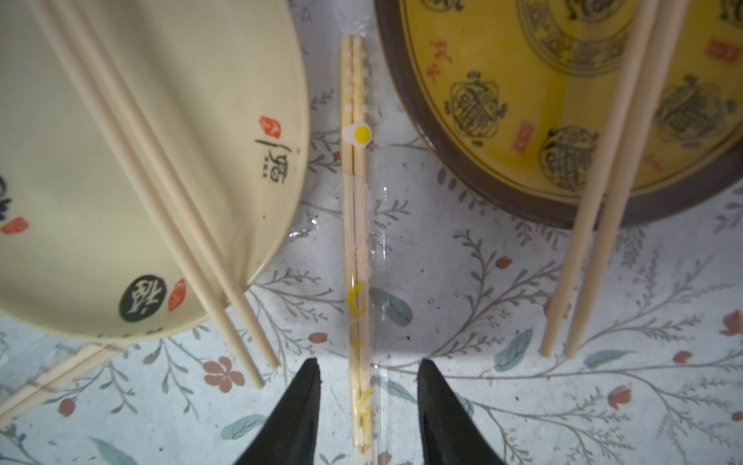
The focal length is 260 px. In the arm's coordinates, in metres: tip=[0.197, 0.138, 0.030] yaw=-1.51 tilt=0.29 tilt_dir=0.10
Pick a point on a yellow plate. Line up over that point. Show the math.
Yellow plate: pixel (207, 59)
Going straight down, the gripper lands at: (370, 342)
Error right in the image ≈ -0.059 m
Error up in the image ≈ 0.105 m
Image right, in the arm's axes = (cos(yaw), sin(yaw)) = (cos(-1.51), sin(-1.51)) = (0.061, -0.998)
Image up, in the arm's axes = (-sin(yaw), cos(yaw)) = (0.998, 0.061)
Move = error right × image right + error up × image up = -0.059 × (0.061, -0.998) + 0.105 × (0.998, 0.061) = (0.101, 0.065) m
Target = tip + move = (0.197, 0.138) + (0.101, 0.065) = (0.298, 0.203) m
Length of the move = √(0.101² + 0.065²) = 0.120 m
Lined up already (within 0.02 m)? 0.120 ≥ 0.02, so no
